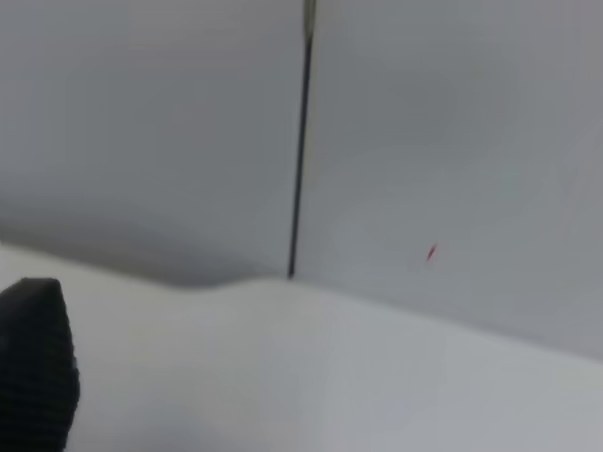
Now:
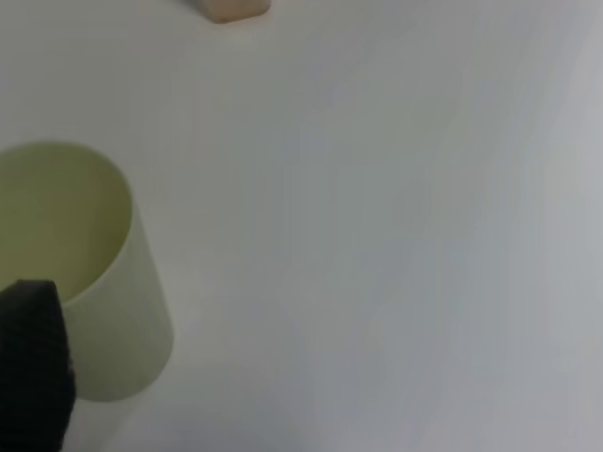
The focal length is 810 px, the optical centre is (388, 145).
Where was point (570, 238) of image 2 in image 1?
out of view
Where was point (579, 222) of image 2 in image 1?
out of view
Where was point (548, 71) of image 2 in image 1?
out of view
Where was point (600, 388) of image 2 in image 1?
out of view
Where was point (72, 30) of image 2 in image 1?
out of view
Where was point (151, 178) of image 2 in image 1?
out of view
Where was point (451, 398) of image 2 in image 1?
out of view
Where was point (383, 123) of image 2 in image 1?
out of view
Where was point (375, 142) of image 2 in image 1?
out of view
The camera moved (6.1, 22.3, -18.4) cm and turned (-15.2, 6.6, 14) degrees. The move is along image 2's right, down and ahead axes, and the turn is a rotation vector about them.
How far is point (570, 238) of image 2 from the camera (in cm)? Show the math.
Match in image 1: out of view, so can't triangulate
Estimated depth: about 41.6 cm
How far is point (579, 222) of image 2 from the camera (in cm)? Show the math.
Match in image 1: out of view, so can't triangulate
Estimated depth: about 42.2 cm
